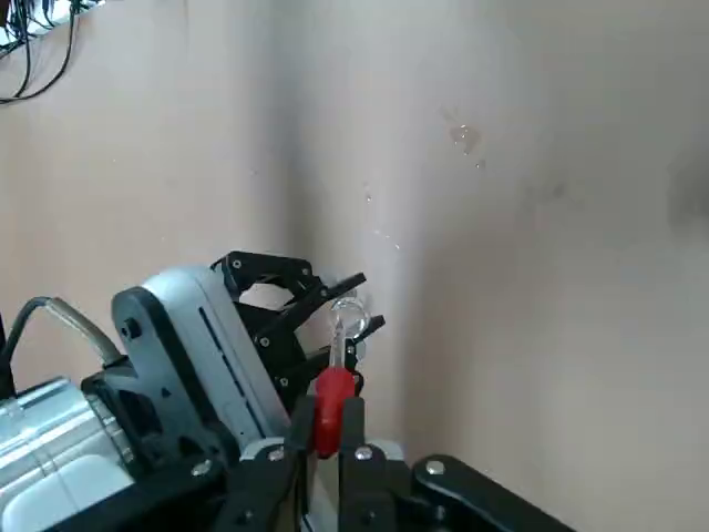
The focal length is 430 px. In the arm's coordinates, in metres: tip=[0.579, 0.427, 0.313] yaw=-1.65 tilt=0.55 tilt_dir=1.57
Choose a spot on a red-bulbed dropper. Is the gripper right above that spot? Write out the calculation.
Red-bulbed dropper: at (334, 387)
Going straight down, the gripper lands at: (513, 280)
Offset right in the picture ≈ 0.000 m
Offset up in the picture ≈ 0.011 m, after correcting for the viewing angle (in raw pixels, the point is below the landing spot)
Picture right, in the arm's axes = (cos(yaw), sin(yaw)) = (cos(-1.65), sin(-1.65)) = (-0.079, -0.997)
Picture up, in the arm's axes = (-sin(yaw), cos(yaw)) = (0.997, -0.079)
Move = offset right · picture right + offset up · picture up = 0.000 · (-0.079, -0.997) + 0.011 · (0.997, -0.079) = (0.011, -0.001) m
Goal = tip + move = (0.579, 0.427) + (0.011, -0.001) = (0.590, 0.426) m
Distance to move = √(0.011² + (-0.001)²) = 0.011 m
Lined up (within 0.02 m)? 0.011 < 0.02, so yes
